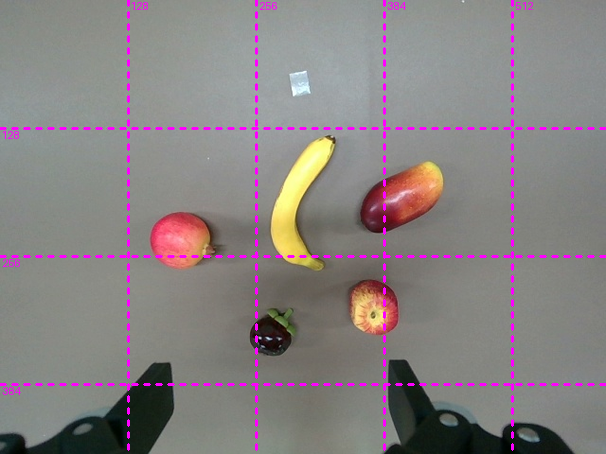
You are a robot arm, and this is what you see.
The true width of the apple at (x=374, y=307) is 65 mm.
